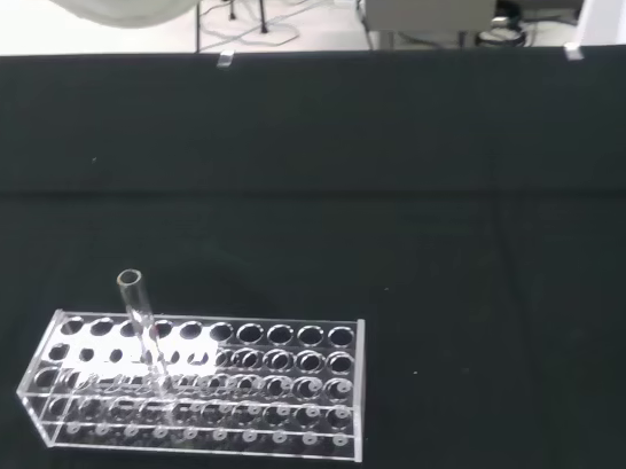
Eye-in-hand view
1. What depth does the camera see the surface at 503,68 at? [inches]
38.4
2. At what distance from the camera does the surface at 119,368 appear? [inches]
21.6
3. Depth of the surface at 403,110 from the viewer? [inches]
35.7
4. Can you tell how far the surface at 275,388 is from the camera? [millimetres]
536
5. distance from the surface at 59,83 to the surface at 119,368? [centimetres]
58.6
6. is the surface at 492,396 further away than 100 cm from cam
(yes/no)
no
